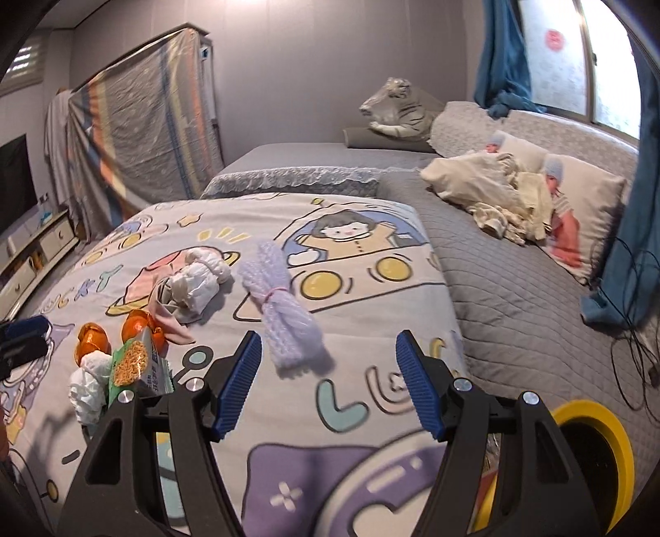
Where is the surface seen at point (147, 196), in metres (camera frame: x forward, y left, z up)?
(1.641, 1.508, 0.593)

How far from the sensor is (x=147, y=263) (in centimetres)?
33.1

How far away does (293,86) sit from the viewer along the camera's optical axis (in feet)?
5.588

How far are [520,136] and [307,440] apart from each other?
1.427 meters

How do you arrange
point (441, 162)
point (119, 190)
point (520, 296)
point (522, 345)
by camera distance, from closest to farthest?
1. point (522, 345)
2. point (520, 296)
3. point (441, 162)
4. point (119, 190)

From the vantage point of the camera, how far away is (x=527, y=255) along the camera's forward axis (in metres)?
0.560

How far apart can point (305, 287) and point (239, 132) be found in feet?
7.154

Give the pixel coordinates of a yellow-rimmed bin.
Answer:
(594, 457)

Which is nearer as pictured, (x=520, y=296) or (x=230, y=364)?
(x=230, y=364)

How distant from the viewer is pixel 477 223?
0.689 metres

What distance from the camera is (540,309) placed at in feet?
1.291

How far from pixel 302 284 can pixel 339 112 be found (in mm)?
2060

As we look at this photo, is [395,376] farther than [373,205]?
No

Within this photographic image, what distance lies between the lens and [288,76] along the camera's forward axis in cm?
164.1

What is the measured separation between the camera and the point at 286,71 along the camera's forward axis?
5.298 ft

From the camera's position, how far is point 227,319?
0.802 ft

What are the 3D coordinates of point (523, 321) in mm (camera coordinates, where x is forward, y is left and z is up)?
(377, -374, -102)

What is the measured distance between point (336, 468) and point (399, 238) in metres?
0.308
